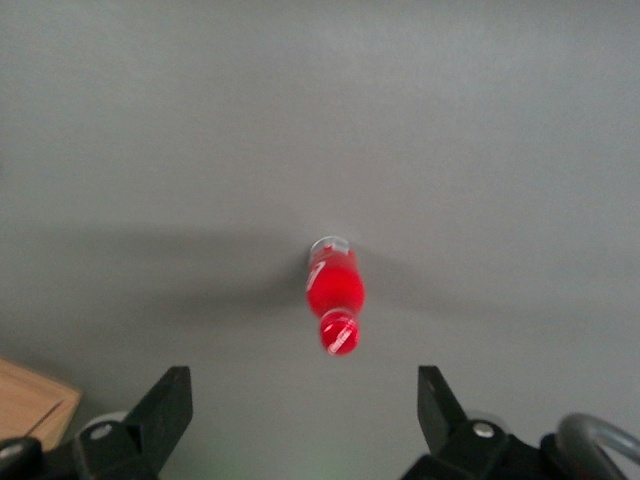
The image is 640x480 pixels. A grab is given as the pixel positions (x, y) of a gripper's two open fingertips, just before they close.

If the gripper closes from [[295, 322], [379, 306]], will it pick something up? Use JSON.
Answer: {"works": true}

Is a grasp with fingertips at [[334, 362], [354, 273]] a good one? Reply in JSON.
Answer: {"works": true}

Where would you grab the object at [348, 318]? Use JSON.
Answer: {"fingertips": [[303, 315], [371, 305]]}

